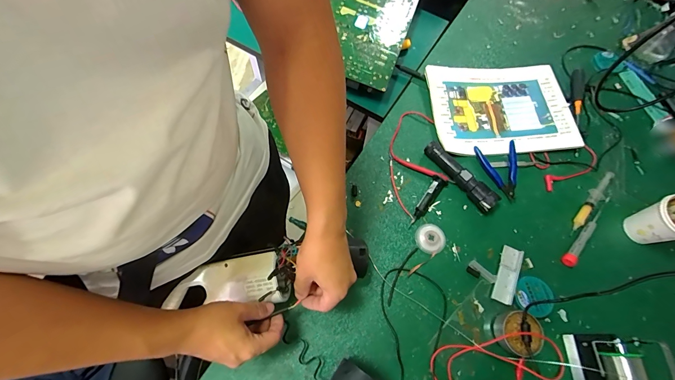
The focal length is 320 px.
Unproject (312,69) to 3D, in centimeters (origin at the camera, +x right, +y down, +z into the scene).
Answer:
(-2.5, -12.3, 32.2)

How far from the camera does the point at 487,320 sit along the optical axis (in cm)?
52.9

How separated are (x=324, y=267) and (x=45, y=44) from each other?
31.0 cm

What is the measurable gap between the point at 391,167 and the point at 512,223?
9.67 inches

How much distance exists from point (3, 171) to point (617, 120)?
0.970 meters

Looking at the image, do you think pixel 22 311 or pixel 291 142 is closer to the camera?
pixel 22 311

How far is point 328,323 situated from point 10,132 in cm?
44.6

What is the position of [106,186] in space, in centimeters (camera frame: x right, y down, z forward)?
(-16.1, -0.2, 22.1)

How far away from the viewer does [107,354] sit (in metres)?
0.297

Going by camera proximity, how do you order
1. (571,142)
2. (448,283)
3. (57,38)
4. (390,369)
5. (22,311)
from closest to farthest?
(57,38)
(22,311)
(390,369)
(448,283)
(571,142)

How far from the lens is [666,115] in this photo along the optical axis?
27.91 inches

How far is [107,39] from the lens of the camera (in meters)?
0.183

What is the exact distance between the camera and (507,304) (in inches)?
20.80

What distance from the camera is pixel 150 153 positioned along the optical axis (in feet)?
0.769

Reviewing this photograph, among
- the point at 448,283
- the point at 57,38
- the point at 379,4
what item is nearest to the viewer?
the point at 57,38

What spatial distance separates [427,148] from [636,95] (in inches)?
21.68

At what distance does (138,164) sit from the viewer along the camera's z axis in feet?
0.759

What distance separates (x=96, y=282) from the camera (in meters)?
0.361

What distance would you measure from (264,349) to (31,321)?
0.769 feet

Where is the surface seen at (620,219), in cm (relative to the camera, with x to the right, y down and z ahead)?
(54.7, 5.7, 61.4)

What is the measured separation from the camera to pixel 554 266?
561 millimetres

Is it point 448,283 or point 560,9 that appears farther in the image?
point 560,9

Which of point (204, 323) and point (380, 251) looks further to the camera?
point (380, 251)
